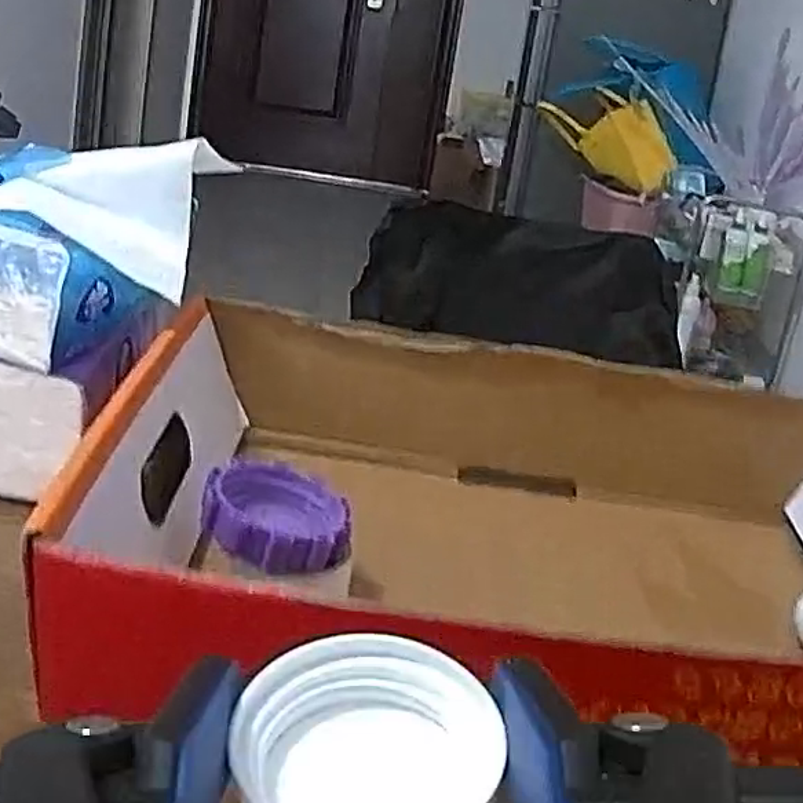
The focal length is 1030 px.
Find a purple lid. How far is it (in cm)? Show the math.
Location: (265, 513)
Endpoints: (202, 511), (350, 526)
Span in the image = sqrt((350 - 202)^2 + (526 - 511)^2) = 149 px
True span: about 5.3 cm
Distance = focal length * true span / span in the image = 1030 * 5.3 / 149 = 36.6 cm
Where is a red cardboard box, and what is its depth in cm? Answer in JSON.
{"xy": [632, 532], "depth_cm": 48.0}
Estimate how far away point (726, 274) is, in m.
1.871
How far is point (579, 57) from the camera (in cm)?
278.0
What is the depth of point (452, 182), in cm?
432.9
